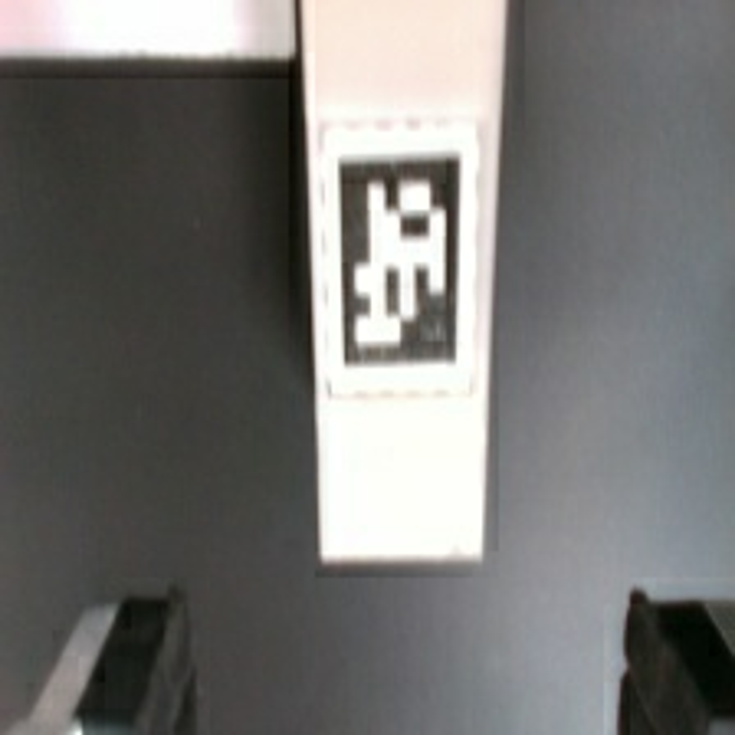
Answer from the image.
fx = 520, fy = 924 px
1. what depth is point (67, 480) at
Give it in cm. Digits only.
12.6
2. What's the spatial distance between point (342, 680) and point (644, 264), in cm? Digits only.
9.5
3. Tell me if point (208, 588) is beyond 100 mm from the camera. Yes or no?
Yes
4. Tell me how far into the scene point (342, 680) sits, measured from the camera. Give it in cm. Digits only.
13.9
